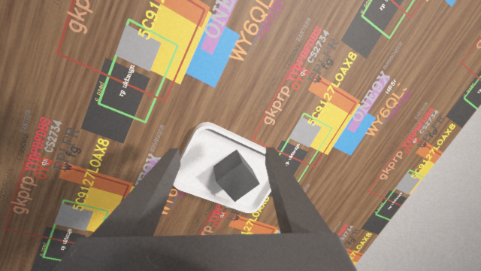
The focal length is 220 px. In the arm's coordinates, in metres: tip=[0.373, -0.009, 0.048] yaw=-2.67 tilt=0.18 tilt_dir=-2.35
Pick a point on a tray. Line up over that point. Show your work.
Tray: at (210, 155)
Spot straight below the gripper: (215, 129)
Offset right in the image ~ -0.006 m
Offset up in the image ~ -0.034 m
Image right, in the arm's axes = (cos(yaw), sin(yaw)) = (cos(-2.67), sin(-2.67)) = (-0.891, -0.454)
Image up, in the arm's axes = (-sin(yaw), cos(yaw)) = (0.454, -0.891)
Move = offset right * image right + offset up * image up = -0.006 * (-0.891, -0.454) + (-0.034) * (0.454, -0.891) = (-0.010, 0.033) m
Target = tip + move = (0.373, -0.009) + (-0.010, 0.033) = (0.363, 0.024) m
Length of the move = sqrt((-0.010)**2 + 0.033**2) = 0.034 m
Lined up before moving (within 0.02 m)? 0.034 >= 0.02, so no
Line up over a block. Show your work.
Block: at (235, 175)
Spot straight below the gripper: (215, 129)
Offset right in the image ~ 0.017 m
Offset up in the image ~ -0.044 m
Image right, in the arm's axes = (cos(yaw), sin(yaw)) = (cos(-2.67), sin(-2.67)) = (-0.891, -0.454)
Image up, in the arm's axes = (-sin(yaw), cos(yaw)) = (0.454, -0.891)
Move = offset right * image right + offset up * image up = 0.017 * (-0.891, -0.454) + (-0.044) * (0.454, -0.891) = (-0.035, 0.031) m
Target = tip + move = (0.373, -0.009) + (-0.035, 0.031) = (0.338, 0.022) m
Length of the move = sqrt((-0.035)**2 + 0.031**2) = 0.047 m
Lined up before moving (within 0.02 m)? 0.047 >= 0.02, so no
